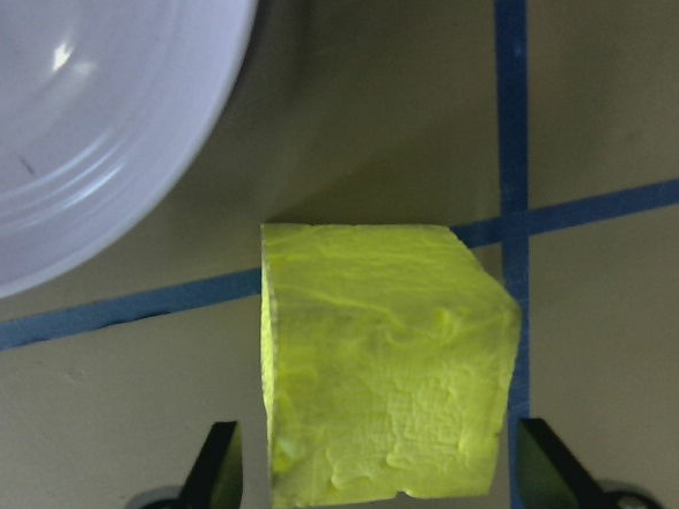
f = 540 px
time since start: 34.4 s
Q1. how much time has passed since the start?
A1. 34.4 seconds

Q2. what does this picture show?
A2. it shows a wrinkly yellow-green object on a surface with blue lines, next to part of a pale round dish, with dark gripper tips at the bottom edge.

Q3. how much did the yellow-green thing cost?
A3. i can't tell its price from a photo.

Q4. Is the spot at (181, 245) set back farther from the camera than the lavender plate located at (89, 120)? Return a boolean.
A4. True

Q5. Tell me whether the spot at (359, 338) is closer to the camera than the spot at (265, 31). Return a boolean.
A5. True

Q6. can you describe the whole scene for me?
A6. a crinkled yellow-green object sits on a dull tan-grey surface crossed by blue lines. part of a pale, shiny round dish is in the upper left corner. two dark gripper tips poke in from the bottom, one on either side of the yellow-green object.

